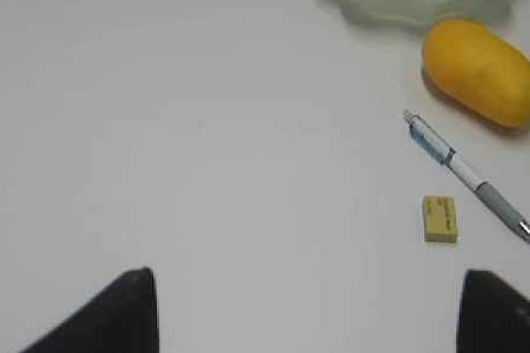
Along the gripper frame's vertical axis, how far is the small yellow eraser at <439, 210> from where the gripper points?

11.4 cm down

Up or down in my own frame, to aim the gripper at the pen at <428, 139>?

down

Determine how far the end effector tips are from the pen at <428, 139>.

36.5 cm

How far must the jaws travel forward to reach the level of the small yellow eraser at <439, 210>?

27.3 cm

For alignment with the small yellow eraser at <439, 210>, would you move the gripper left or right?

right

